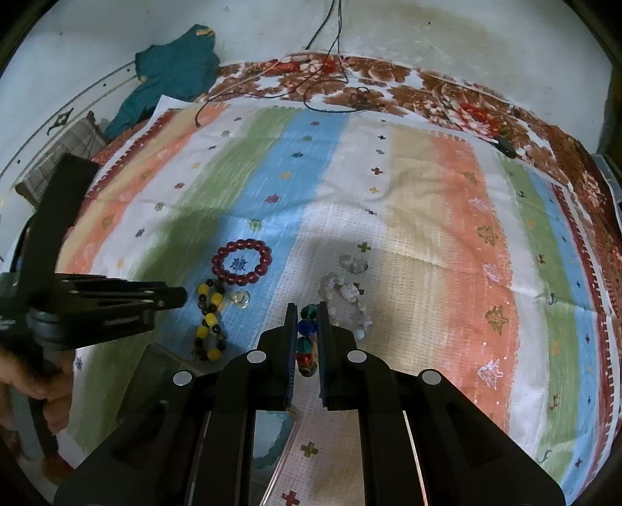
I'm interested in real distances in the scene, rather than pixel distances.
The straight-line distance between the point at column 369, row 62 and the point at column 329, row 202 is 66.8 cm.
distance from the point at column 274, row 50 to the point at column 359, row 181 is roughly 76.8 cm
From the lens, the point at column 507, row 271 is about 25.6 cm away.
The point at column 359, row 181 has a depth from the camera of 35.5 cm.
